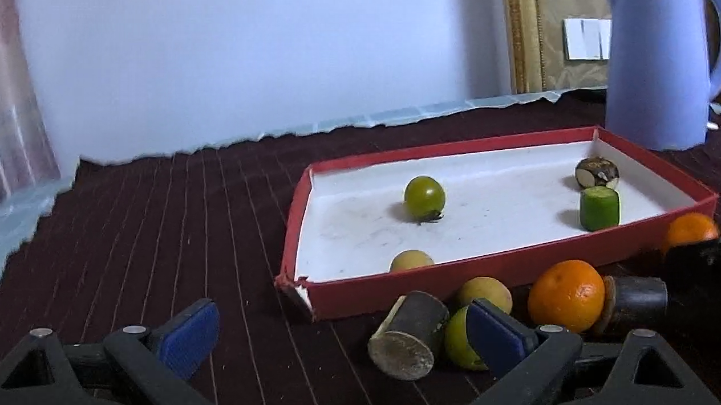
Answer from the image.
Am I right that the green round fruit is wider than 0.02 metres? (Y/N) -> Y
what depth is the green round fruit at
A rough figure will do. -> Roughly 0.33 metres
quick check: the red box or the blue kettle closer to cam? -> The red box
